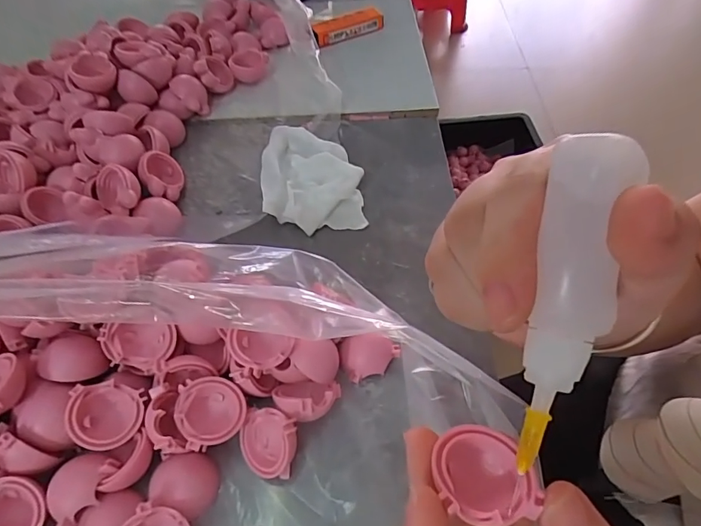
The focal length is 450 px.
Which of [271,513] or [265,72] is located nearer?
[271,513]

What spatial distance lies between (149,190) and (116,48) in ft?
0.40

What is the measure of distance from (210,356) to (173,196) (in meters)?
0.13

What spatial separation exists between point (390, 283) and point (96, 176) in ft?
0.63

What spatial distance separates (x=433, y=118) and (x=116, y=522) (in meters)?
0.33

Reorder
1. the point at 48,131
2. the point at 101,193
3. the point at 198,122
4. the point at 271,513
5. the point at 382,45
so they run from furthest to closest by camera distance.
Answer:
1. the point at 382,45
2. the point at 198,122
3. the point at 48,131
4. the point at 101,193
5. the point at 271,513

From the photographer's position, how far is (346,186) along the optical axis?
0.29m

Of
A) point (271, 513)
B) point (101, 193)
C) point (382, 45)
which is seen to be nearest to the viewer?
point (271, 513)

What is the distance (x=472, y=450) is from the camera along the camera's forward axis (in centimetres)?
13.8

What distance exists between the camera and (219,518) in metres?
0.19

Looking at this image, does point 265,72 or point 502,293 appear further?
point 265,72

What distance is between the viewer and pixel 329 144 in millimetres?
318

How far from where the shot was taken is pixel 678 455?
0.640 feet

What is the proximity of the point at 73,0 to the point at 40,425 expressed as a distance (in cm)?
45.3

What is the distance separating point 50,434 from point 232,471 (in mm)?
79

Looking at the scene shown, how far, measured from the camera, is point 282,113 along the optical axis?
14.14 inches

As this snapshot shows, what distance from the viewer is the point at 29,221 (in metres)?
0.27

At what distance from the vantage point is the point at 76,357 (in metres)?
0.21

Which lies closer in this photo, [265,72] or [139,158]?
[139,158]

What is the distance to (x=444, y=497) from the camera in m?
0.12

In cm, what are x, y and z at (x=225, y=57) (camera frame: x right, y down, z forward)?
(-10.1, -16.5, 37.7)

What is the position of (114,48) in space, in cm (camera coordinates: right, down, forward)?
(-17.0, -15.4, 33.7)

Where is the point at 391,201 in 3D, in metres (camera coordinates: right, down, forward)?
(0.028, -0.040, 0.305)
